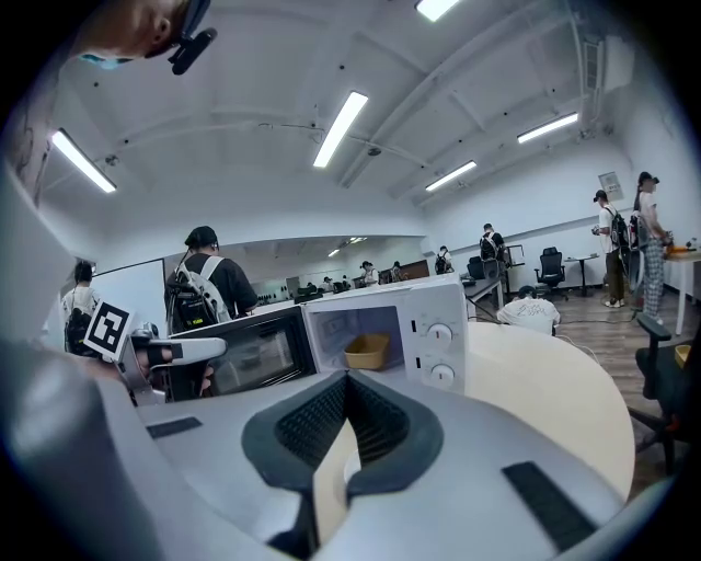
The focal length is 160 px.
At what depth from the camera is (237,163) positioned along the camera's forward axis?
2263 mm

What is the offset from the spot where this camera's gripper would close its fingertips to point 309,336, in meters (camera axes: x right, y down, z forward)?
(-0.118, 0.106, 0.367)

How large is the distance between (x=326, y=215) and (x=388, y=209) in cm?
176.6

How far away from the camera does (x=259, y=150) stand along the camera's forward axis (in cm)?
215.3

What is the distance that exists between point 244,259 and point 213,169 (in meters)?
2.422

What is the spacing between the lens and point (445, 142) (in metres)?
2.439

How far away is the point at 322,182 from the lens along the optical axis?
326.9 centimetres

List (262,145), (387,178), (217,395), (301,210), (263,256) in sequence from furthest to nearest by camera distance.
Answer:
(263,256), (387,178), (301,210), (262,145), (217,395)

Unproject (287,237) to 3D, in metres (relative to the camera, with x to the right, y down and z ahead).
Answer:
(-1.159, -0.844, 2.844)

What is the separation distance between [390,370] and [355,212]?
12.221 ft

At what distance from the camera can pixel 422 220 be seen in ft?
15.238

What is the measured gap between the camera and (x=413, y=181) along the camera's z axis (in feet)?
12.091

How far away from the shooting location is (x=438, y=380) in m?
0.238

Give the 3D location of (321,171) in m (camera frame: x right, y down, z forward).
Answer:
(-0.628, -2.368, 3.077)

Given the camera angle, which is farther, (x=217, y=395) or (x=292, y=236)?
(x=292, y=236)

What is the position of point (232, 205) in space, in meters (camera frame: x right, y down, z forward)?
(-2.096, -1.384, 2.405)

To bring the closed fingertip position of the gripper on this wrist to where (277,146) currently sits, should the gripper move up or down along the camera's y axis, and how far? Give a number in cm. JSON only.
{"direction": "up", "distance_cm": 236.9}

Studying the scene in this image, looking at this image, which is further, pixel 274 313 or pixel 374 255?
pixel 374 255

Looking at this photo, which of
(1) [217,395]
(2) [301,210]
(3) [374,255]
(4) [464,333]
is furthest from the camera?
(3) [374,255]

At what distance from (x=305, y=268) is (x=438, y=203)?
4382mm

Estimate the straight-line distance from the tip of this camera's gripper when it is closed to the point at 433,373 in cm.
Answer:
22.5

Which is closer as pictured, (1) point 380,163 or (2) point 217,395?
(2) point 217,395

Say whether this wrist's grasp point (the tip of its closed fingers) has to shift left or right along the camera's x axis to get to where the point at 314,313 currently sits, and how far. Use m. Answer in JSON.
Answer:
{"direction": "left", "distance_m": 0.104}

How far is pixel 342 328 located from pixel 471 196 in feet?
16.013

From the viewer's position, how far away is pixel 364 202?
12.276ft

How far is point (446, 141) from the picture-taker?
2407 millimetres

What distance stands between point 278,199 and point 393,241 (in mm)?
3919
